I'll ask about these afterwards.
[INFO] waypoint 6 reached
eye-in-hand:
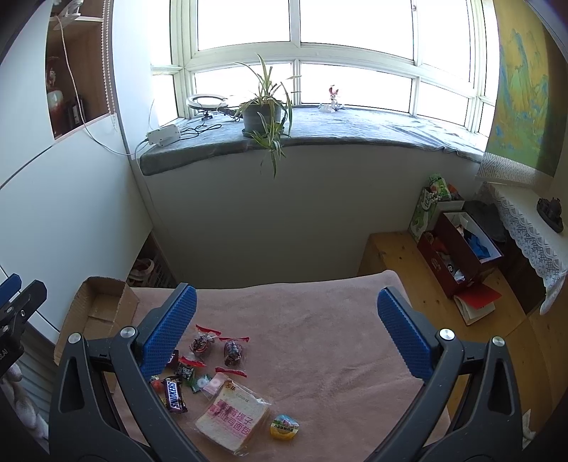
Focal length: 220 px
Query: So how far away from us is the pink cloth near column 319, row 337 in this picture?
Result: approx. 0.357 meters
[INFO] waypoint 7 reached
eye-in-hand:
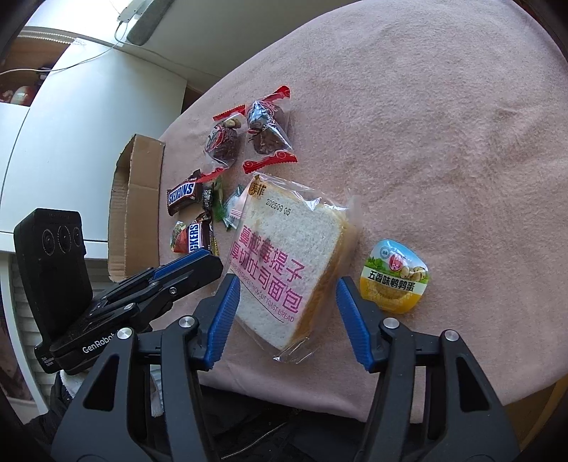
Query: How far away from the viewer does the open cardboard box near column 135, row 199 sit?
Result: approx. 0.287 meters
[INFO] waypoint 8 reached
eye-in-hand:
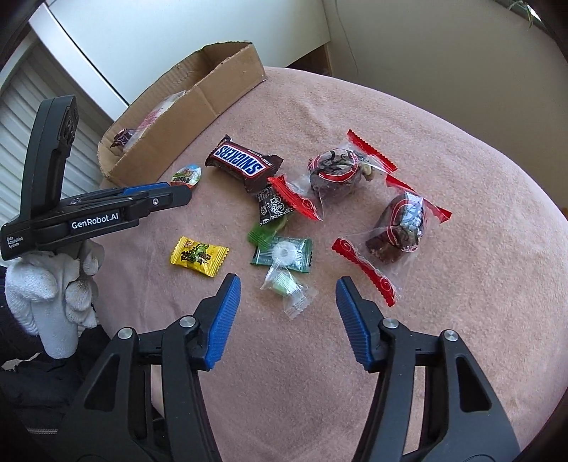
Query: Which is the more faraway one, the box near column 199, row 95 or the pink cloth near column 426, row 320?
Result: the box
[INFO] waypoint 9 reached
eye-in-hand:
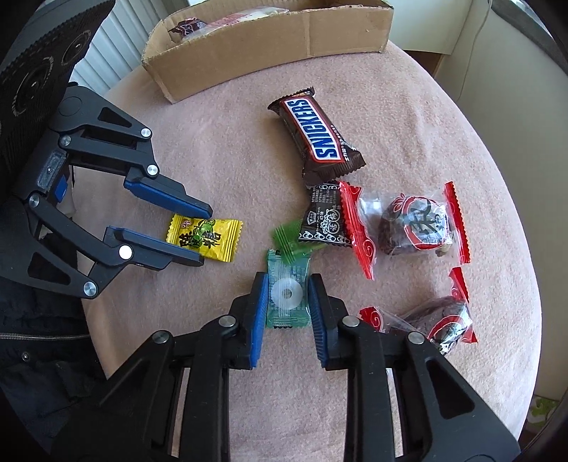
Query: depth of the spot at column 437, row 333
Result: approx. 0.079 meters
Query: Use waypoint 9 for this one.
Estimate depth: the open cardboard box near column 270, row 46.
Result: approx. 0.150 meters
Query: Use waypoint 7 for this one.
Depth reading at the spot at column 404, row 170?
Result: approx. 0.125 meters
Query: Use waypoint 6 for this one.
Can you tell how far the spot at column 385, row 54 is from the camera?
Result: approx. 1.006 meters
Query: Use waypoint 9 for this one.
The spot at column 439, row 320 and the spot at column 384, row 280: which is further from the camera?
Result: the spot at column 384, row 280
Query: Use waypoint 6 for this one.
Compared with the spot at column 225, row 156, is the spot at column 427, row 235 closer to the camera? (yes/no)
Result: no
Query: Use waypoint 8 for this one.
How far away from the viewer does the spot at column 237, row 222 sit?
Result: approx. 0.184 meters
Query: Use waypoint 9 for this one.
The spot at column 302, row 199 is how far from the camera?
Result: approx. 0.138 meters
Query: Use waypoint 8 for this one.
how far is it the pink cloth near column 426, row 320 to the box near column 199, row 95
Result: approx. 0.307 meters
